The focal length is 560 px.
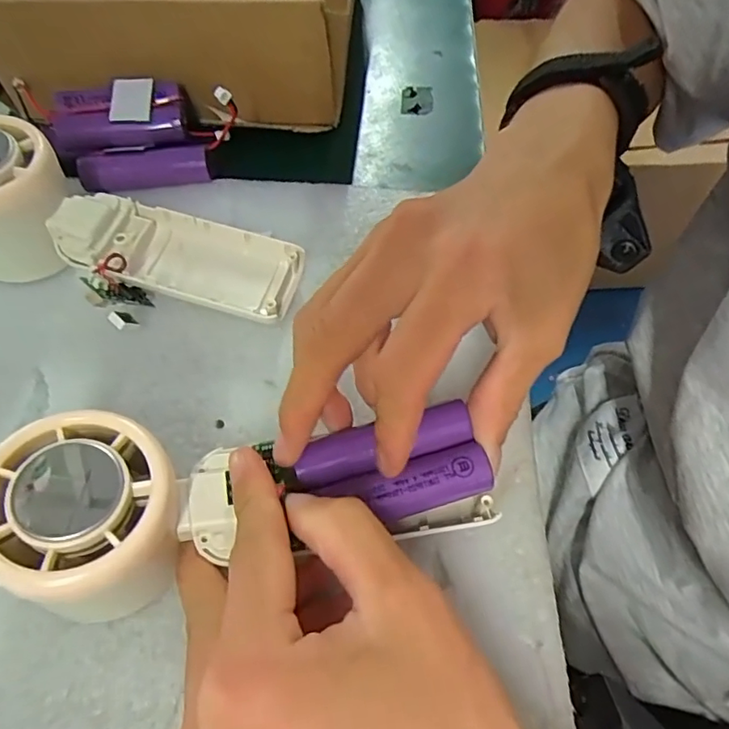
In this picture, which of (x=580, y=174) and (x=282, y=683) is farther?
(x=580, y=174)

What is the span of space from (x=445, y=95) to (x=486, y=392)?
9.89 inches

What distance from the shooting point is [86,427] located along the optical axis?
6.96 inches

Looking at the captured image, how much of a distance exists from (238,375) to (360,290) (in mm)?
93

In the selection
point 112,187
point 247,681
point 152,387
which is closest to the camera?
point 247,681

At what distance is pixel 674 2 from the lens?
253mm

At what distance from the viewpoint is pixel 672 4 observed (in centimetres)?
25.4

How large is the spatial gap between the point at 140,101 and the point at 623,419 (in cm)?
33.4

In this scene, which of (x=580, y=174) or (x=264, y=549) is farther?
(x=580, y=174)

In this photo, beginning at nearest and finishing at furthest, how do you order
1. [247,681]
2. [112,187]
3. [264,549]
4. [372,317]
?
[247,681] → [264,549] → [372,317] → [112,187]

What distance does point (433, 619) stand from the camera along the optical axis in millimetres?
146

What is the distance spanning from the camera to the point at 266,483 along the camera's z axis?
0.578ft

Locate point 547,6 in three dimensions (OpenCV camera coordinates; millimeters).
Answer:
(469, -919, 1439)

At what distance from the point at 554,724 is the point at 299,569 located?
9.7 centimetres

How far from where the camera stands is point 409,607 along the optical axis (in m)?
0.15

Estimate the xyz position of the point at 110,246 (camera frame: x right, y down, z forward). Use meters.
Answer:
(-0.116, -0.054, 0.255)

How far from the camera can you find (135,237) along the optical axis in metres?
0.26

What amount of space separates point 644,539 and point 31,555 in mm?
293

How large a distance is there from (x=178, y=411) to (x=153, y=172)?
0.14 metres

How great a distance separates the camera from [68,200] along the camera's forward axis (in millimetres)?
256

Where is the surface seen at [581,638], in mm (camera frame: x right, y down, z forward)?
(119, 150, 308)

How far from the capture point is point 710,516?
0.23 metres

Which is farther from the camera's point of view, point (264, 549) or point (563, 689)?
point (563, 689)
